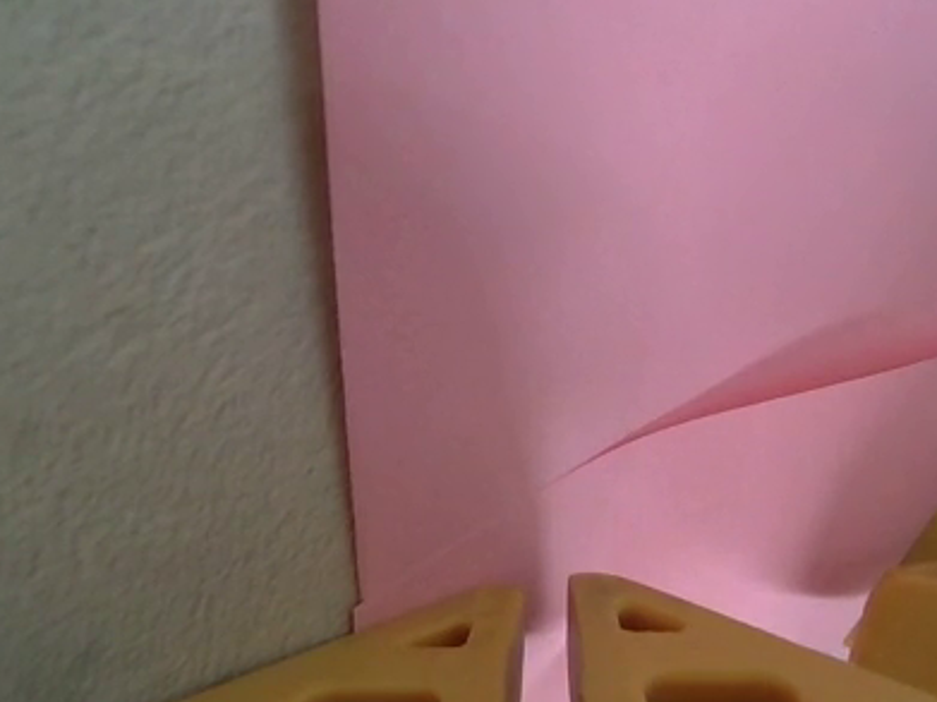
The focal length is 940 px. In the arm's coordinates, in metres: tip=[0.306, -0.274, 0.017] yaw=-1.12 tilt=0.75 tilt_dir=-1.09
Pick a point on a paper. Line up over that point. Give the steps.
Paper: at (708, 140)
Where the gripper would land: (533, 616)
Gap right in the image ≈ 0.021 m
Gap up in the image ≈ 0.045 m
Image right, in the arm's axes = (cos(yaw), sin(yaw)) = (cos(-1.12), sin(-1.12)) = (0.436, -0.900)
Image up, in the arm's axes = (-sin(yaw), cos(yaw)) = (0.900, 0.436)
Move = gap right × image right + gap up × image up = 0.021 × (0.436, -0.900) + 0.045 × (0.900, 0.436) = (0.050, 0.001) m
Target = tip + move = (0.306, -0.274) + (0.050, 0.001) = (0.356, -0.273) m
Length of the move = √(0.050² + 0.001²) = 0.050 m
Lined up already (within 0.02 m)? 0.050 ≥ 0.02, so no
